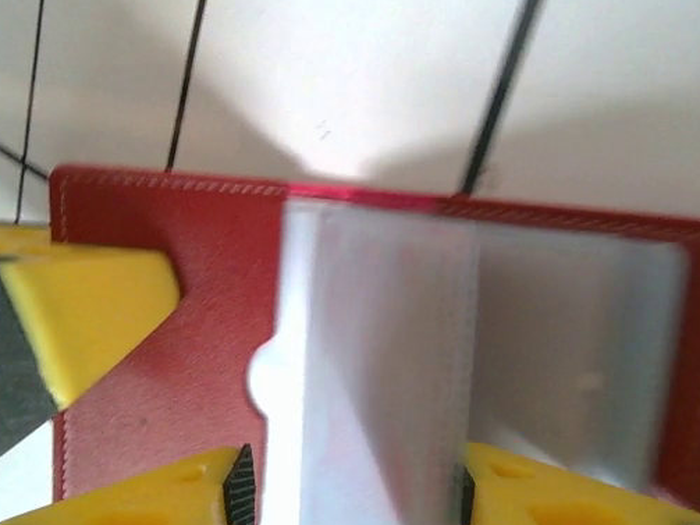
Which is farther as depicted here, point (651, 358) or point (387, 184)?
point (387, 184)

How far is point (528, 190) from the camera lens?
11.1 centimetres

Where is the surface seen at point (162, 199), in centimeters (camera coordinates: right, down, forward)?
(-4.7, -1.6, 13.5)

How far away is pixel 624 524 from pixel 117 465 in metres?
0.130

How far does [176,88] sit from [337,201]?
0.078 metres

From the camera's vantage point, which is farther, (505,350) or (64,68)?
(64,68)

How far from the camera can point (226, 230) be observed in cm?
13.7

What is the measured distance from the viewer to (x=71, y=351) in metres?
0.119

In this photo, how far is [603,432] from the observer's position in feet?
0.333

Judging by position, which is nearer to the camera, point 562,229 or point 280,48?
point 562,229

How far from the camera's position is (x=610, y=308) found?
100mm

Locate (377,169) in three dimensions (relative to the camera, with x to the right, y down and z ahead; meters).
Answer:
(0.007, -0.022, 0.131)

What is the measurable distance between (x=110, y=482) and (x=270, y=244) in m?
0.082

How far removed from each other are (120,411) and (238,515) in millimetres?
75

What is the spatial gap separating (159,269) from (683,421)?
0.380ft

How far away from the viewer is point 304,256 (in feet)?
0.432

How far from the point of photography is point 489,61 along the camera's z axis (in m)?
0.114

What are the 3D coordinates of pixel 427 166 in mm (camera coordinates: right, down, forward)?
(17, -21, 123)

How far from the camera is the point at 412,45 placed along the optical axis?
0.124 metres

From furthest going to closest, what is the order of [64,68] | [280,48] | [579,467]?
1. [64,68]
2. [280,48]
3. [579,467]

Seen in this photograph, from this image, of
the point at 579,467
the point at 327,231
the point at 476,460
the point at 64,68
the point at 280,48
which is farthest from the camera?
the point at 64,68

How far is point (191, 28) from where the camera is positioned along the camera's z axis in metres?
0.166
